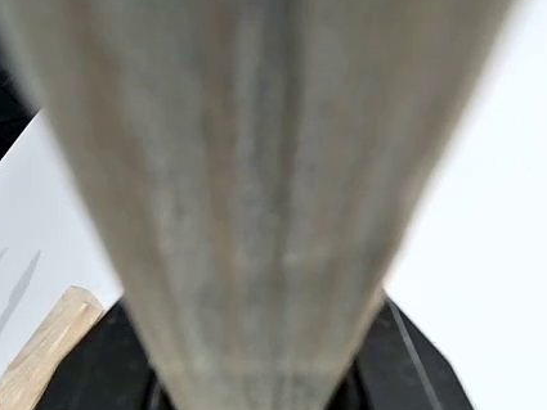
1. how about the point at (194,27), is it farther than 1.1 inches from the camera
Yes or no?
yes
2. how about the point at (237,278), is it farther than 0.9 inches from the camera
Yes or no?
yes
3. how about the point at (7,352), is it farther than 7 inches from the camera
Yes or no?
yes
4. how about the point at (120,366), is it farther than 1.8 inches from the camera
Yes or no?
yes
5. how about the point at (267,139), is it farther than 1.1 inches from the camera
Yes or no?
yes
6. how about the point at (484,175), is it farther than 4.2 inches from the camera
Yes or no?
yes
